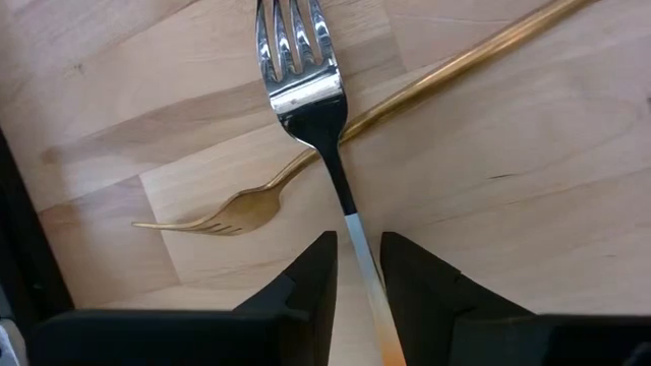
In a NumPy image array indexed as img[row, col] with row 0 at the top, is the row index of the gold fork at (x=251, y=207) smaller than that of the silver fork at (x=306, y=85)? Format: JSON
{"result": "no"}
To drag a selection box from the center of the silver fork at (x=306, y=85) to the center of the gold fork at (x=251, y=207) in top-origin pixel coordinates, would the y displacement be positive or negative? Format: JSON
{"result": "positive"}
